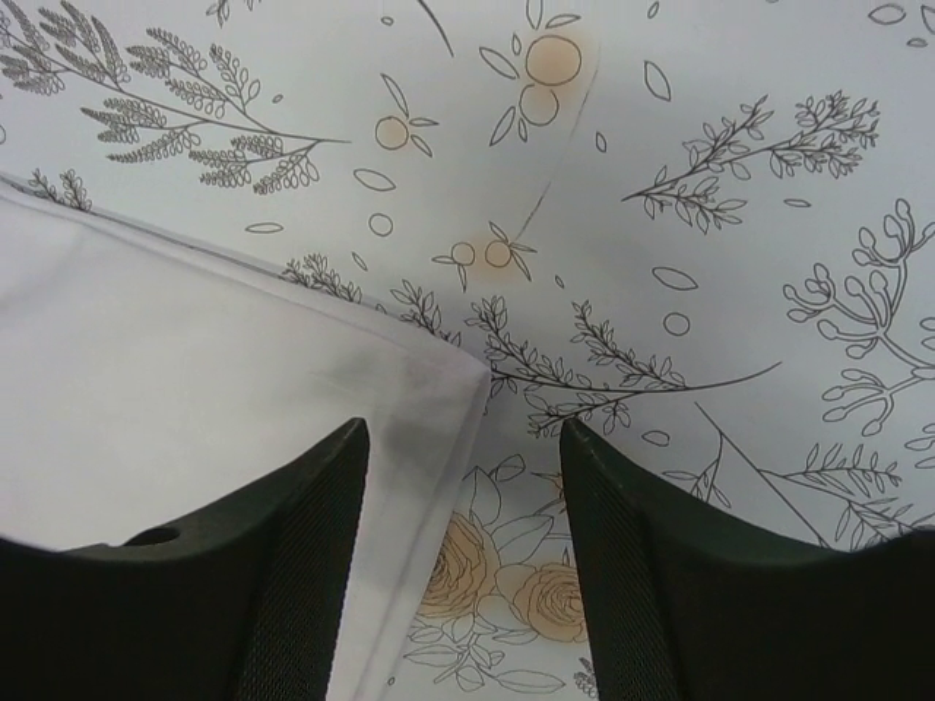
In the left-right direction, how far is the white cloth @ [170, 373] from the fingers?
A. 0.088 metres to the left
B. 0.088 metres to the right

A

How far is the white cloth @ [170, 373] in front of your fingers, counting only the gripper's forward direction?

0.025 metres

